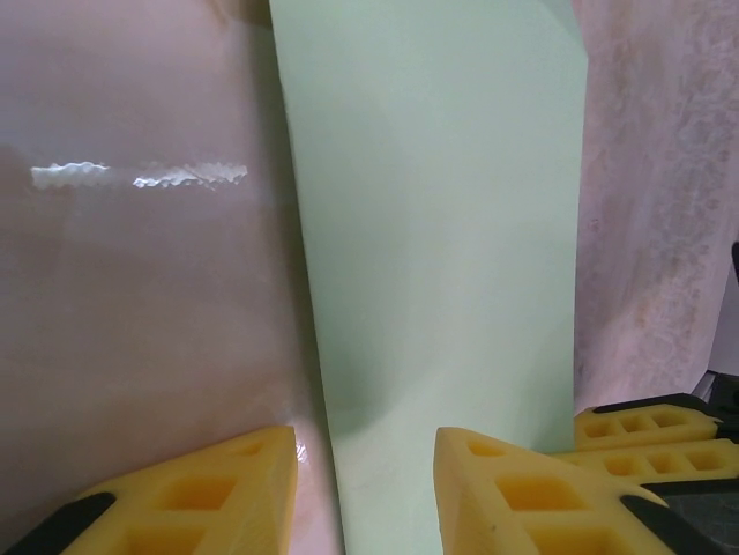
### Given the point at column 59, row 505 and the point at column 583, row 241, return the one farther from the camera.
The point at column 583, row 241

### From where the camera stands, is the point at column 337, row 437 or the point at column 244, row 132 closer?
The point at column 244, row 132

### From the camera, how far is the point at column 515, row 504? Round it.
Around 7 cm

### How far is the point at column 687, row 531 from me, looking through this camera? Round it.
Around 6 cm

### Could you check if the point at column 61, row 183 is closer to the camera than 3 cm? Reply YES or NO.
NO

